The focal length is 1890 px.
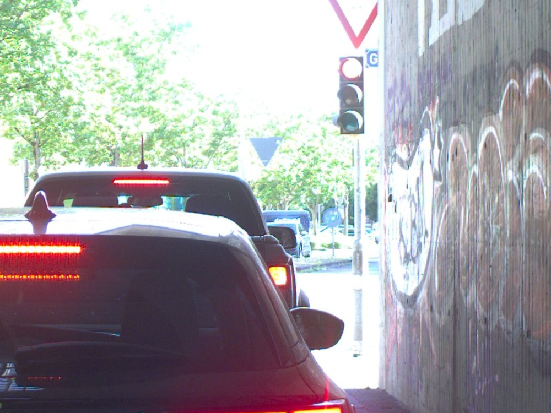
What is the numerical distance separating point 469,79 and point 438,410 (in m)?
2.58

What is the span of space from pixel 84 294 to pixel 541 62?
5.34 m

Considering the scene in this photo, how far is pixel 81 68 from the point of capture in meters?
57.9

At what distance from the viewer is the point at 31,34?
56.3 metres

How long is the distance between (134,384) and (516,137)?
6.27 m

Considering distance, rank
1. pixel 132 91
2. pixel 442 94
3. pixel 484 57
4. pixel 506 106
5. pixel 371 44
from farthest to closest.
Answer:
pixel 132 91
pixel 371 44
pixel 442 94
pixel 484 57
pixel 506 106

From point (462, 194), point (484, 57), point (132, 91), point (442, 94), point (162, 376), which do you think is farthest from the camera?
point (132, 91)

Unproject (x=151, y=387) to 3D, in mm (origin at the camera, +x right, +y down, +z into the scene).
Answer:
(-288, 418, 4366)

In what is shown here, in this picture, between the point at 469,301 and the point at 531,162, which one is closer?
the point at 531,162

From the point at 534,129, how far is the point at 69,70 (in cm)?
4990

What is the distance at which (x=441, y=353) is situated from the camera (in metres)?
13.2

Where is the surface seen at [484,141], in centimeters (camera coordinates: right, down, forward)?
(126, -39, 1146)

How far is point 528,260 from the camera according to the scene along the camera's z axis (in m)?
10.1

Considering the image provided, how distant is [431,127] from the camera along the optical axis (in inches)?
544

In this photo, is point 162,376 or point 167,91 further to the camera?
point 167,91

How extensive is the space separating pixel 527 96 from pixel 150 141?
227 feet

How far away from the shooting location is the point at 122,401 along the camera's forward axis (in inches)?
170

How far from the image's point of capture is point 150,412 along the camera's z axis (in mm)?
4321

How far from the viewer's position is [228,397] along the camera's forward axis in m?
4.46

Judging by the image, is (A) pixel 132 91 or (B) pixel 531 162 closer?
(B) pixel 531 162

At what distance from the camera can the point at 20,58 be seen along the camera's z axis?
5829 cm

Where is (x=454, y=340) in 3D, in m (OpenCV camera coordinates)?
(1.20, 0.89, 12.65)

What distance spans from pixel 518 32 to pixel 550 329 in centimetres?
178
